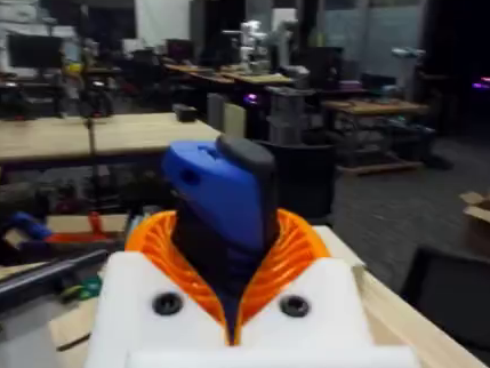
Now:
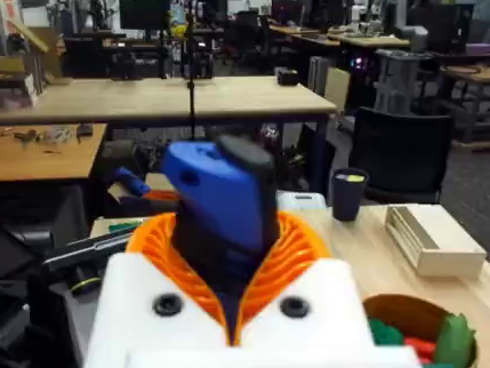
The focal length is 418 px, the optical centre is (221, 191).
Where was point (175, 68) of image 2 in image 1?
[71, 106]
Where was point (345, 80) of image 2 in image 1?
[241, 115]
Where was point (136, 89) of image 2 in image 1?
[31, 129]
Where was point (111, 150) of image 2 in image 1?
[7, 194]
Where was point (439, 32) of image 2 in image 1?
[317, 71]
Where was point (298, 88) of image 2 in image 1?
[198, 124]
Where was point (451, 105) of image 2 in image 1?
[335, 135]
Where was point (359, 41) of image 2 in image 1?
[250, 79]
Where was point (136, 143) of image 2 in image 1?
[35, 185]
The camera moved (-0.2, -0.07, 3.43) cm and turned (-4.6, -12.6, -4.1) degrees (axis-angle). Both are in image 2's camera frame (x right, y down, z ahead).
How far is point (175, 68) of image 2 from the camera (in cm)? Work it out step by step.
Match in image 1: (71, 106)
Lens distortion: small
With the camera's turn undone = (71, 106) rotated by (4.6, 12.6, 4.1) degrees = (174, 69)
Parallax in x = 174 - 175 = -1 px, too small to triangulate
Depth by eye ≈ 519.2 cm
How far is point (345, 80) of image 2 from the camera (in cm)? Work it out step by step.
Match in image 1: (241, 115)
Lens distortion: small
With the camera's turn undone = (241, 115) rotated by (4.6, 12.6, 4.1) degrees = (344, 81)
Parallax in x = 344 - 345 = -1 px, too small to triangulate
Depth by eye ≈ 434.3 cm
